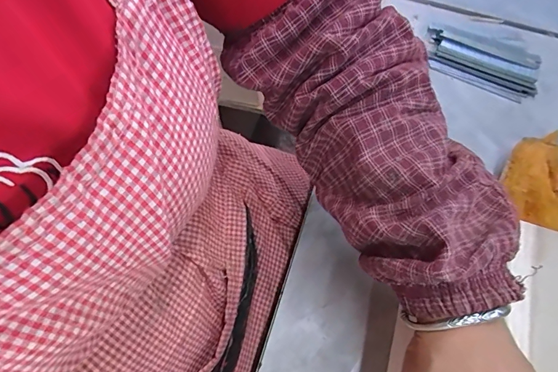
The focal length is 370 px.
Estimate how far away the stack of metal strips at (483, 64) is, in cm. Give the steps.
Opposite edges: (427, 39), (536, 81)
True size ≈ 13.9 cm
Size in pixels = sqrt((536 - 427)^2 + (81 - 39)^2) = 117 px
Distance = focal length * true size / size in pixels = 370 * 13.9 / 117 = 44.0 cm
